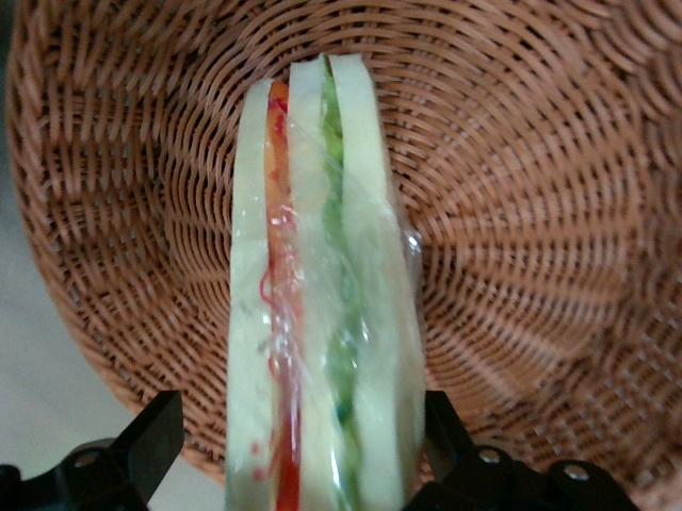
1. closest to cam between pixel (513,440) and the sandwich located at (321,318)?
the sandwich located at (321,318)
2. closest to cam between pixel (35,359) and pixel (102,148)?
pixel (102,148)
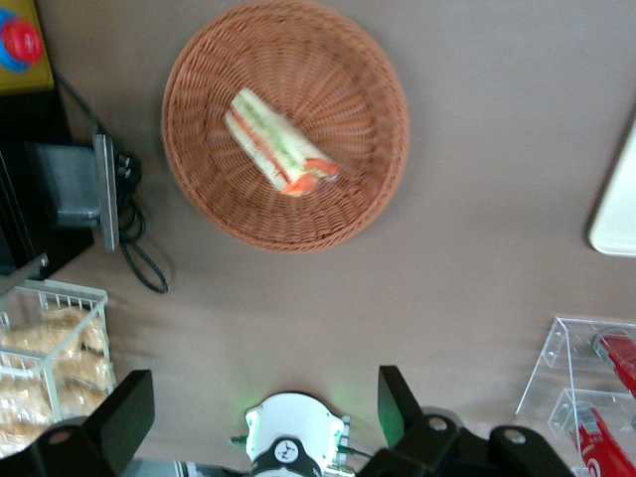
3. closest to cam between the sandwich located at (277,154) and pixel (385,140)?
the sandwich located at (277,154)
